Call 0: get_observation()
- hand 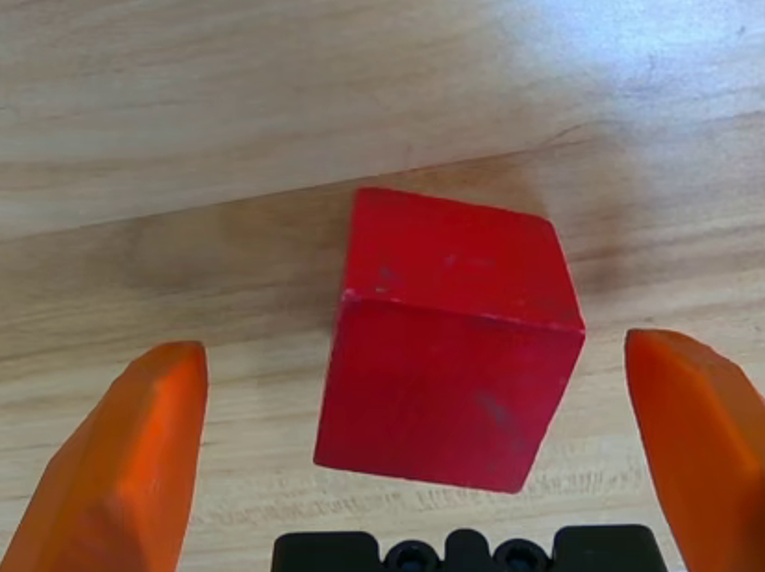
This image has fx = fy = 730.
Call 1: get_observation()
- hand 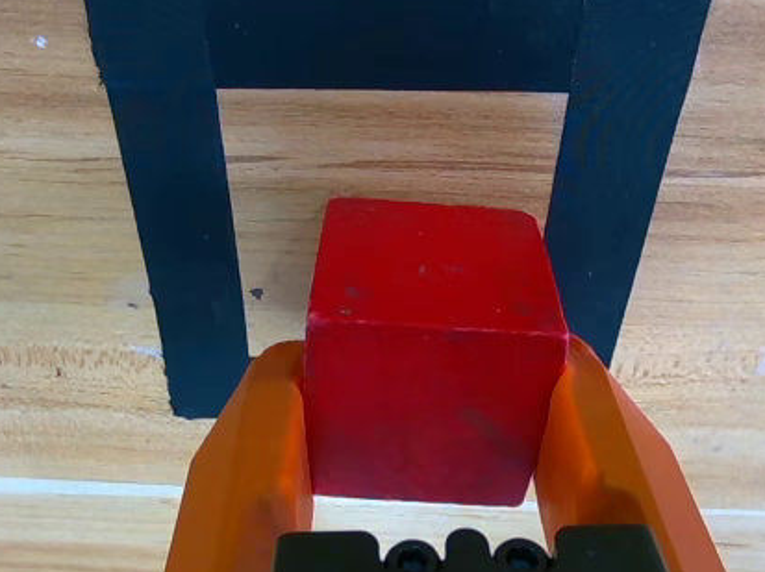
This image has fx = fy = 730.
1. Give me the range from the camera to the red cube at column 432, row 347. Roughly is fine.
5 inches
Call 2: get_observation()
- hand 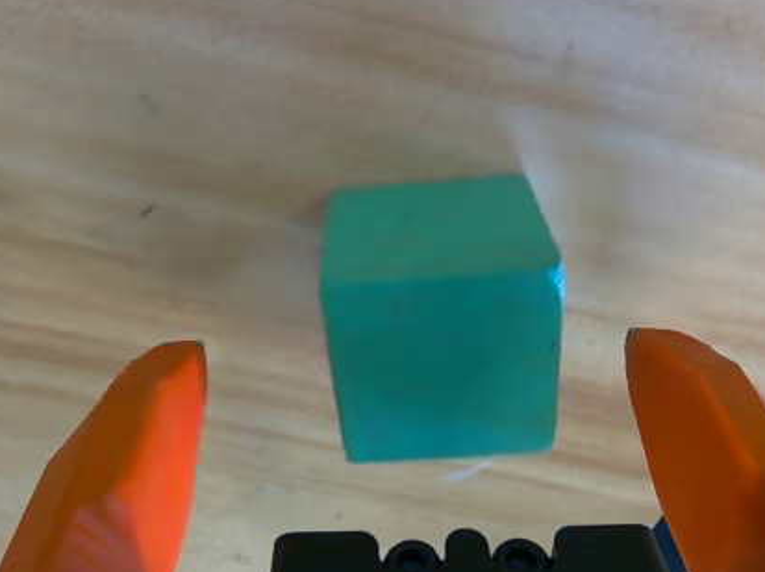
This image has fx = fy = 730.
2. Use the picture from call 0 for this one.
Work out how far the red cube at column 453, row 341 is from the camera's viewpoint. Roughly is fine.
5 inches
